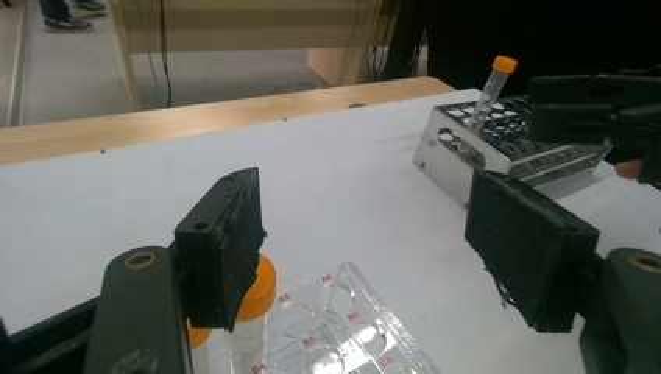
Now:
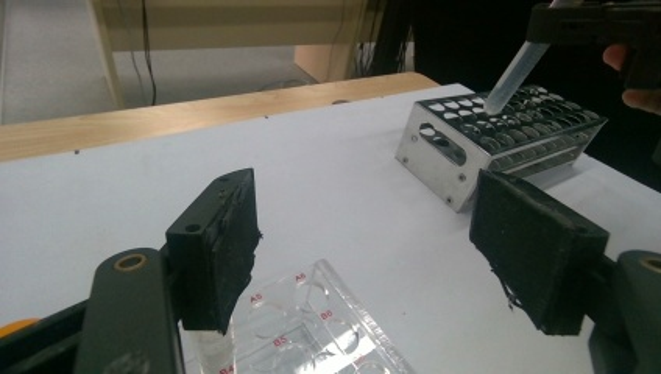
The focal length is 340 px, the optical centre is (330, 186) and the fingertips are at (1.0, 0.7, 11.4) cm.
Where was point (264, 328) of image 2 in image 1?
[291, 327]
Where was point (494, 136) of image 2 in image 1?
[515, 142]
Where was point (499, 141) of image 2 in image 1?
[519, 146]
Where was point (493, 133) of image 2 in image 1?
[513, 138]
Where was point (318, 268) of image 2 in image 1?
[344, 270]
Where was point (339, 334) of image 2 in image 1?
[366, 335]
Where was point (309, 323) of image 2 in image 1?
[332, 324]
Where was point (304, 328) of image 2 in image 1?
[331, 328]
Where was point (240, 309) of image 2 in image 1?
[271, 308]
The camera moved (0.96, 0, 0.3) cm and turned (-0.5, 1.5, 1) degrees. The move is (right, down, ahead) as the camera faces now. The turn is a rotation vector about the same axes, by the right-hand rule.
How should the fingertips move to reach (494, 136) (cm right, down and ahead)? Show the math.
Same point in image 1: (515, 142)
Lens distortion: small
Corrected for the turn = (515, 142) rotated by (0.5, -1.5, -1) degrees = (503, 136)
Shift in x = 503 - 494 = 9 px, too small to triangulate
Estimated depth ≈ 32.4 cm
Right of the camera ≈ 15.8 cm
Down from the camera ≈ -4.9 cm
From the fingertips = (right, down, depth) - fingertips = (15.8, -4.9, 32.4) - (1.0, 0.7, 11.4) = (14.8, -5.6, 21.0) cm
Between the fingers? no
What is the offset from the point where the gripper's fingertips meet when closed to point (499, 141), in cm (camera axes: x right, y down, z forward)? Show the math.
Same point in image 1: (519, 146)
Lens distortion: small
Corrected for the turn = (519, 146) rotated by (0.5, -1.5, -1) degrees = (507, 140)
Shift in x = 507 - 499 = 8 px, too small to triangulate
Estimated depth ≈ 31.8 cm
Right of the camera ≈ 16.0 cm
Down from the camera ≈ -4.3 cm
From the fingertips = (right, down, depth) - fingertips = (16.0, -4.3, 31.8) - (1.0, 0.7, 11.4) = (15.0, -5.0, 20.4) cm
Between the fingers? no
